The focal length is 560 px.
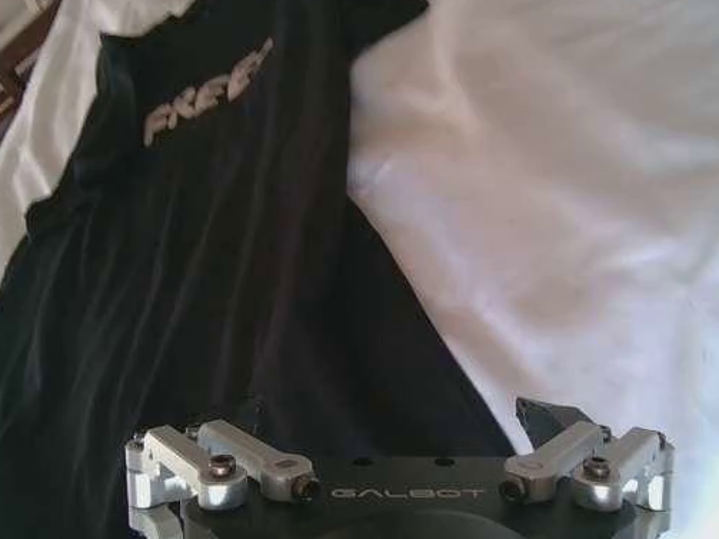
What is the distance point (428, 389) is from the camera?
0.900 feet

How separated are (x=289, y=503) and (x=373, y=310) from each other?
19.6cm

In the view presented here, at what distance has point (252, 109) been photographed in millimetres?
477

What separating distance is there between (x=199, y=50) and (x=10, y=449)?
43.5 cm

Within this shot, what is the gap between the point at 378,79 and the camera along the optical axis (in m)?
0.41

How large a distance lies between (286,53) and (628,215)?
0.33 m

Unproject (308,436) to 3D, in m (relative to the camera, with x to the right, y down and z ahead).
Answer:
(-0.027, 0.087, 0.289)

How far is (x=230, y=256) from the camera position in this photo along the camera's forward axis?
392 millimetres

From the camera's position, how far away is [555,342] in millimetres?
251

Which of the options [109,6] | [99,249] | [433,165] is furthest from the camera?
[109,6]

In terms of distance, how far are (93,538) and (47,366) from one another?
0.552ft

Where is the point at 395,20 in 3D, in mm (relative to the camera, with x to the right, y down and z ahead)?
(27, -189, 425)

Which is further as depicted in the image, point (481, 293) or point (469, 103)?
point (469, 103)

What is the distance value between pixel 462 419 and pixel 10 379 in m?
0.41

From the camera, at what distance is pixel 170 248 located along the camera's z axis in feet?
1.46

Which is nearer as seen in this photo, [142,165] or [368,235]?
[368,235]

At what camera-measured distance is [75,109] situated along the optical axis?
0.78m

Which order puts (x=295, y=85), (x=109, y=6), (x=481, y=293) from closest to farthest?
(x=481, y=293) < (x=295, y=85) < (x=109, y=6)

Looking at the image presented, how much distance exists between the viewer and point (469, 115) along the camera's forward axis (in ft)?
1.09

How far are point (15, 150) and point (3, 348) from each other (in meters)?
0.44

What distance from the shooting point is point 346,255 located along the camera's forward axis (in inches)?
13.43

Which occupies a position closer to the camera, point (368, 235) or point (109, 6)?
point (368, 235)

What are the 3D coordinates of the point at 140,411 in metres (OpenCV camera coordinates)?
(-0.141, 0.091, 0.358)
